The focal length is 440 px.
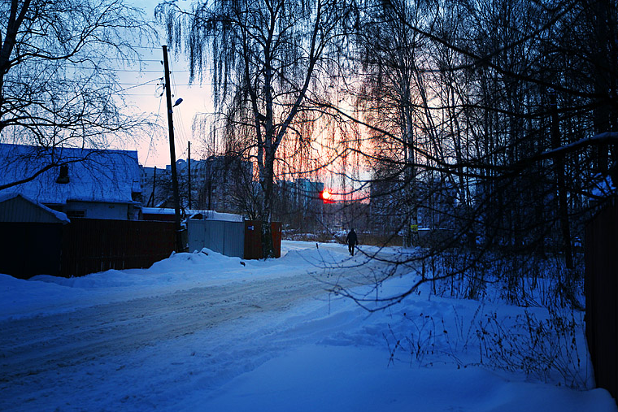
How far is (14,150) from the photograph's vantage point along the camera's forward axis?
13430 mm

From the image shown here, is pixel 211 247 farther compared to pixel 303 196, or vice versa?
pixel 211 247

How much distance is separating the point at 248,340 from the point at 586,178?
16.4 ft

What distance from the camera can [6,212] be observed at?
1746 centimetres

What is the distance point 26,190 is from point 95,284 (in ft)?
63.2

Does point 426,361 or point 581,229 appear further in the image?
point 581,229

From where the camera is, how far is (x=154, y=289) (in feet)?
40.9

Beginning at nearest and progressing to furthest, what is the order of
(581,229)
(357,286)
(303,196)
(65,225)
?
(303,196) → (581,229) → (357,286) → (65,225)

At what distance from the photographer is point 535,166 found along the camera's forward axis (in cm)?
410

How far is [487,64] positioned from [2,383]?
231 inches

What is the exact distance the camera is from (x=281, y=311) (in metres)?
9.21

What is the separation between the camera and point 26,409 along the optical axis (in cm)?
440

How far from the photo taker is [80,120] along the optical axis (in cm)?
1235

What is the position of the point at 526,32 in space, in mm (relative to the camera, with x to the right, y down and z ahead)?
(2148, -1717, 4226)

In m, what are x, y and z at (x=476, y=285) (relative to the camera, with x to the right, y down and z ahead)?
(3.73, 1.77, 9.76)

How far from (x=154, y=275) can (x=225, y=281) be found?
2.52m

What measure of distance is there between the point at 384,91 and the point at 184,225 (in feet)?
60.1

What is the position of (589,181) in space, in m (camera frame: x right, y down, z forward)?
(2.54, -0.22, 3.88)

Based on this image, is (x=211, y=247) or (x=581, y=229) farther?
(x=211, y=247)

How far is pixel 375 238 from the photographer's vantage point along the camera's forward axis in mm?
3927

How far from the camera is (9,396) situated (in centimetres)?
476

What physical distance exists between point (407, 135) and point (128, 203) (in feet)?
94.8

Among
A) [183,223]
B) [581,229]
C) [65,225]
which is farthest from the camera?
[183,223]
